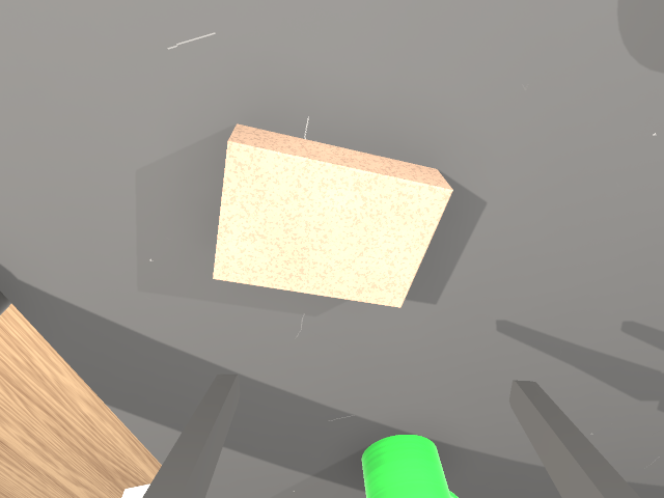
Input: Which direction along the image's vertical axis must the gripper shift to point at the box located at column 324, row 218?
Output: up
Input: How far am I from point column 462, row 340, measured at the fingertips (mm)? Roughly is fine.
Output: ~205 mm
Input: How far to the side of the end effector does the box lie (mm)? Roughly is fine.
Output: 17 mm left
